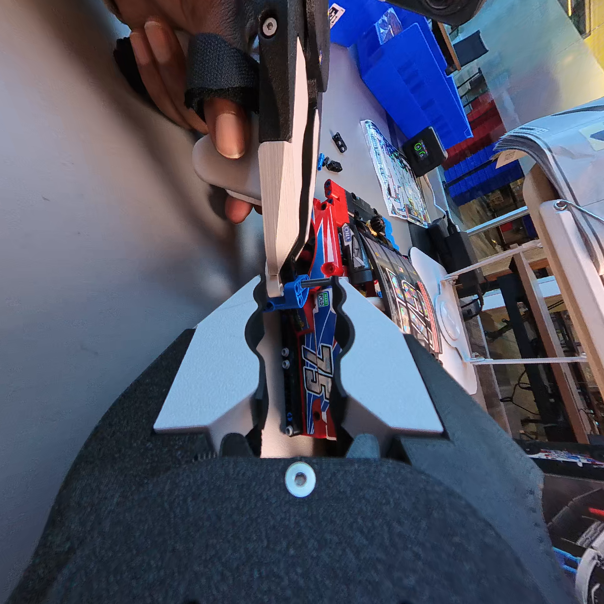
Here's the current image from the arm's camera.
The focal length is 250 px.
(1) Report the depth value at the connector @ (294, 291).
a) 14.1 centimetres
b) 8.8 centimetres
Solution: a
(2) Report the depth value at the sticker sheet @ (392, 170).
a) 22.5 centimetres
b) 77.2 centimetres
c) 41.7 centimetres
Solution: c
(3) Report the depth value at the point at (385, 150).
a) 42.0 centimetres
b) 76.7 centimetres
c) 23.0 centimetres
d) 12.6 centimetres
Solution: a
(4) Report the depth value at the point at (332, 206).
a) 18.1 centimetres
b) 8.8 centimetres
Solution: a
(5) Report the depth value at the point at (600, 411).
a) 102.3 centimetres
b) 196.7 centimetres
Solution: b
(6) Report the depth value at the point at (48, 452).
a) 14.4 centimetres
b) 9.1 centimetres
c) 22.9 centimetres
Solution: b
